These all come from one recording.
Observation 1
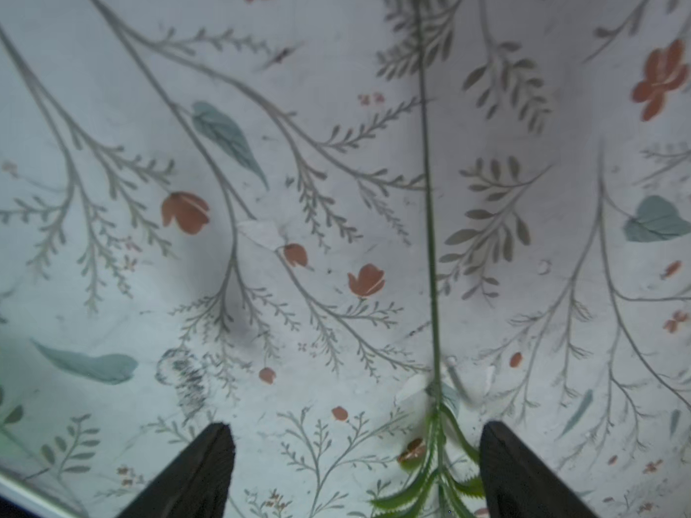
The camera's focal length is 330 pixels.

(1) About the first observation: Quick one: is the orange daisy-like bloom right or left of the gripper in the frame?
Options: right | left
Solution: right
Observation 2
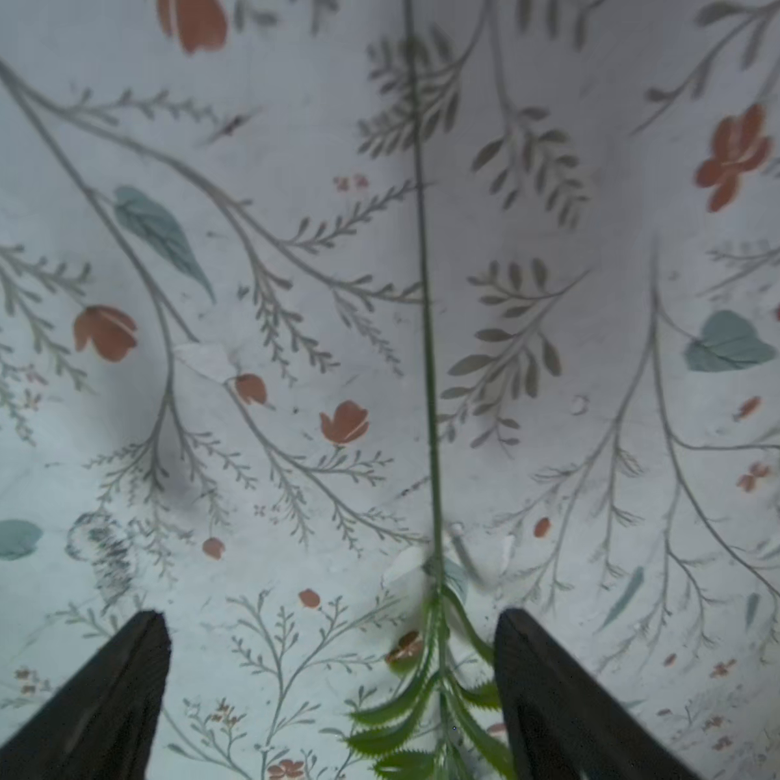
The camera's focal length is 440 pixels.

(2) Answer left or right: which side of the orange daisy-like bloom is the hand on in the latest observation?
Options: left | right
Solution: left
